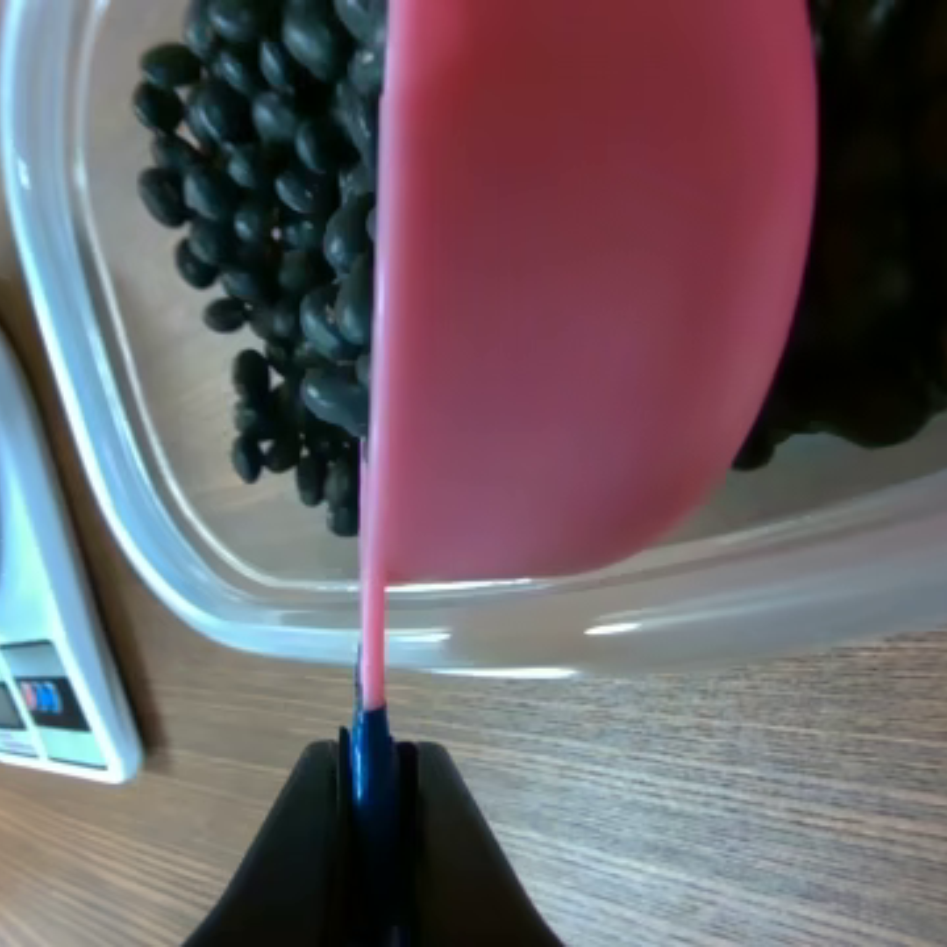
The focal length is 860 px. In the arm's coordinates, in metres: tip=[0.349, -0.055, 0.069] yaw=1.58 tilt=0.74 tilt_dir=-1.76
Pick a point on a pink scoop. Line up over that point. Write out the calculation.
Pink scoop: pixel (595, 180)
Spot straight below the gripper: (692, 566)
Offset right in the image ≈ 0.019 m, ignoring height (the point only appears left of the landing spot because of the viewpoint)
Offset up in the image ≈ 0.064 m
Image right, in the arm's axes = (cos(yaw), sin(yaw)) = (cos(1.58), sin(1.58)) = (-0.009, 1.000)
Image up, in the arm's axes = (-sin(yaw), cos(yaw)) = (-1.000, -0.009)
Move = offset right × image right + offset up × image up = 0.019 × (-0.009, 1.000) + 0.064 × (-1.000, -0.009) = (-0.064, 0.018) m
Goal = tip + move = (0.349, -0.055) + (-0.064, 0.018) = (0.285, -0.037) m
Length of the move = √((-0.064)² + 0.018²) = 0.066 m
Lined up before moving (within 0.02 m)? 0.066 ≥ 0.02, so no
